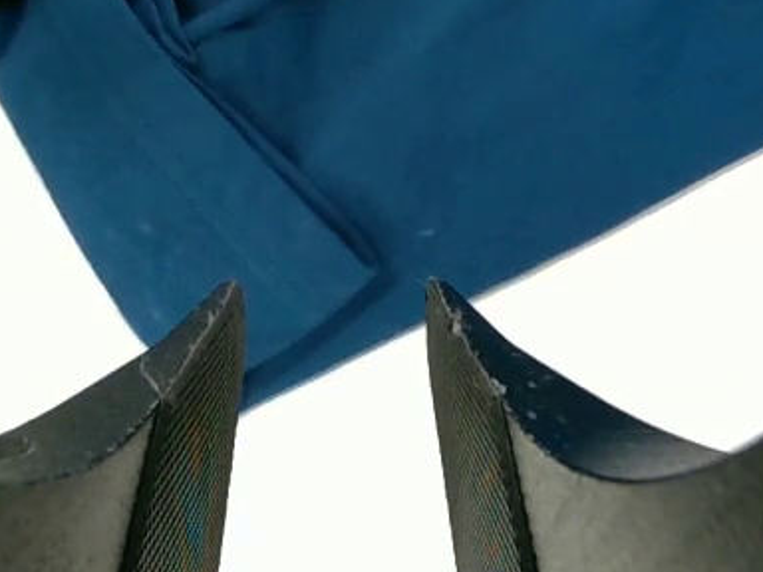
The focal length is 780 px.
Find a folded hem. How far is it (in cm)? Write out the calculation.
Pixel: (227, 217)
Edges: (48, 189), (200, 81)
Span in the image = √((200 - 48)² + (189 - 81)²) = 186 px
True span ≈ 6.1 cm
Depth = focal length · true span / span in the image = 780 · 6.1 / 186 = 25.6 cm
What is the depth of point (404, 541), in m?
0.23
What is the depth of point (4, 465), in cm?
6.9
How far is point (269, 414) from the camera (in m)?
0.25
